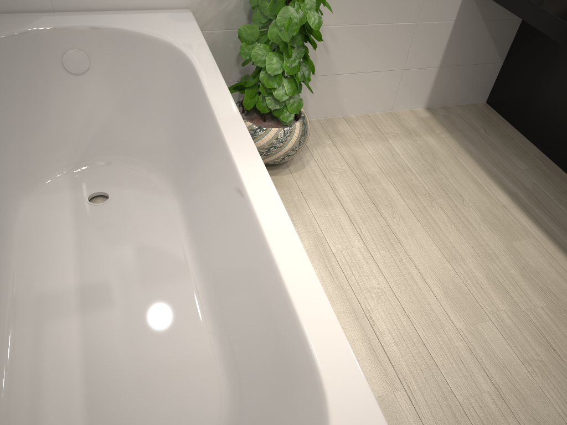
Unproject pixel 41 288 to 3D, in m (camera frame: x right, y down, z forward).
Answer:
(-0.87, 0.33, 1.77)

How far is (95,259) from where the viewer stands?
1.89 m

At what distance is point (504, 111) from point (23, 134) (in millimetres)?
2699

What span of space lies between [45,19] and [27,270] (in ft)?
3.25

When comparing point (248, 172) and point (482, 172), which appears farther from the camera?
point (482, 172)

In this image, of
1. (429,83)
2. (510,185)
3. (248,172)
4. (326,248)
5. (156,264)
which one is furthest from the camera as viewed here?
(429,83)

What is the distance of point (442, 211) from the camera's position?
2.38 m

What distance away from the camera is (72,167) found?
2.25 m

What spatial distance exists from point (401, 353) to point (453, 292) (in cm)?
40

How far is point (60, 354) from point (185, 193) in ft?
2.59

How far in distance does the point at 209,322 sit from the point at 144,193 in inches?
29.7

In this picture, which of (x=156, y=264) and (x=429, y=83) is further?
(x=429, y=83)

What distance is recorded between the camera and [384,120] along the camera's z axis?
2.93m

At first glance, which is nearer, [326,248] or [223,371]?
[223,371]

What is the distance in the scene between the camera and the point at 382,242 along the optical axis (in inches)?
86.0

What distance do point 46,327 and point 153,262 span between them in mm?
429

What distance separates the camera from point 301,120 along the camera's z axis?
7.72ft

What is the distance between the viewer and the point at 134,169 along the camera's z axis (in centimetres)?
231

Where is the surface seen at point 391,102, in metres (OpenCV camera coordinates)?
(0.65, -0.57, 2.96)

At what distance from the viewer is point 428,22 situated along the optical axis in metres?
2.66

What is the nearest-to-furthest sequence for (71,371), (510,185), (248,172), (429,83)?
1. (248,172)
2. (71,371)
3. (510,185)
4. (429,83)

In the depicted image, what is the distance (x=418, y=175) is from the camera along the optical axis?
8.43 ft

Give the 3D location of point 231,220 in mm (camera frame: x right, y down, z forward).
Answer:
(-155, 72, 1469)
